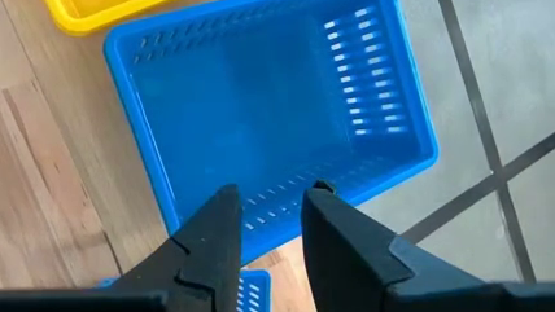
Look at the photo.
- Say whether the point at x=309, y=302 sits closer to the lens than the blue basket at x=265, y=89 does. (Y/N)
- N
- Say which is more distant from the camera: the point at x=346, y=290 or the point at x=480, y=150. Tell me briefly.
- The point at x=480, y=150 is the farther one.
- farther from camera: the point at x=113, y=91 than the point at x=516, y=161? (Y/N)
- N
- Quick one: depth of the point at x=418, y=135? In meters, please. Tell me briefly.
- The point at x=418, y=135 sits about 0.24 m away.
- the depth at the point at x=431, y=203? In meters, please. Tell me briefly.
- Depth: 1.63 m.
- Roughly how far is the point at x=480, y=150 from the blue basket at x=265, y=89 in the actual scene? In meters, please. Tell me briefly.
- Around 1.70 m, point to point.
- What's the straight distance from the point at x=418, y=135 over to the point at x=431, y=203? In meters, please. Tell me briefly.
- Roughly 1.49 m.
